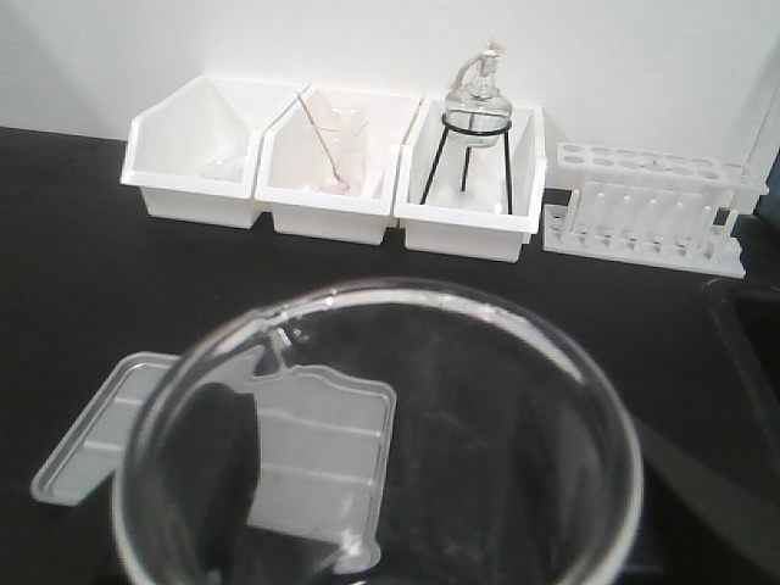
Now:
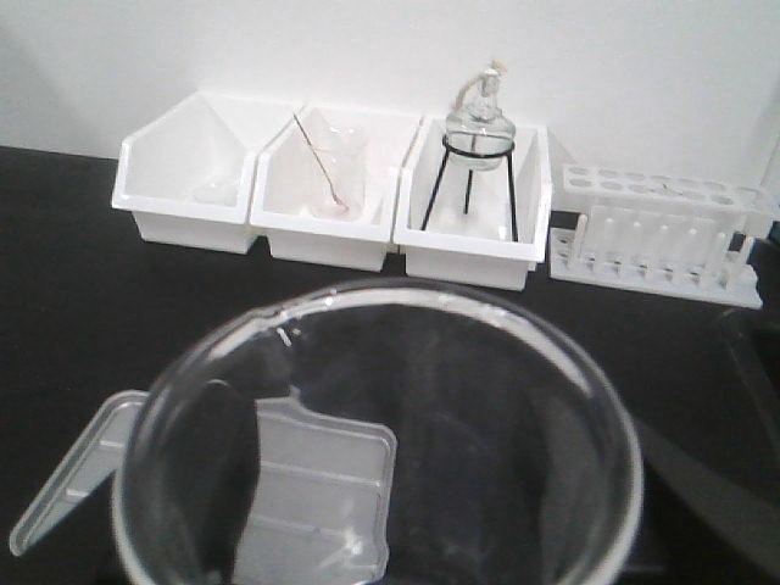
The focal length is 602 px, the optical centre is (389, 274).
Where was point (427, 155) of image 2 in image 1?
[426, 133]
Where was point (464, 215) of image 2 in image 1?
[462, 191]
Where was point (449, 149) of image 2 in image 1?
[448, 127]
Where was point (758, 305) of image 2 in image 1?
[741, 274]
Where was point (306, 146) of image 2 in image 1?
[309, 125]
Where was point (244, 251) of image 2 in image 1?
[248, 226]
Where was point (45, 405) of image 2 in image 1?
[64, 364]
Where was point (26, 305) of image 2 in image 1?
[42, 275]
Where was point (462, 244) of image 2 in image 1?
[458, 217]
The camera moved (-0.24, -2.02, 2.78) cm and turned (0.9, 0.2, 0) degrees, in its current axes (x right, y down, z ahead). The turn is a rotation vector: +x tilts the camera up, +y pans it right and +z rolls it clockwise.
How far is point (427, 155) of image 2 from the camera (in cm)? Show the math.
Same point in image 1: (426, 133)
Lens distortion: small
Without the rotation = (426, 133) rotated by (-0.9, -0.2, 0) degrees = (424, 143)
Disparity in y = 143 − 155 = -12 px
Pixels from centre = 143 − 274 = -131 px
Depth = (focal length × move down − pixels from centre × move ahead) ÷ disparity = (602 × (-2.02) − (-131) × 2.78) ÷ (-12) = (-1216.04 − (-364.18)) ÷ (-12) = -851.86 ÷ (-12) = 71.0 cm
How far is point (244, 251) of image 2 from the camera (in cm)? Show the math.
Same point in image 1: (248, 226)
Lens distortion: small
Without the rotation = (248, 226) rotated by (-0.9, -0.2, 0) degrees = (246, 235)
Disparity in y = 235 − 251 = -16 px
Pixels from centre = 235 − 274 = -39 px
Depth = (focal length × move down − pixels from centre × move ahead) ÷ disparity = (602 × (-2.02) − (-39) × 2.78) ÷ (-16) = (-1216.04 − (-108.42)) ÷ (-16) = -1107.62 ÷ (-16) = 69.2 cm
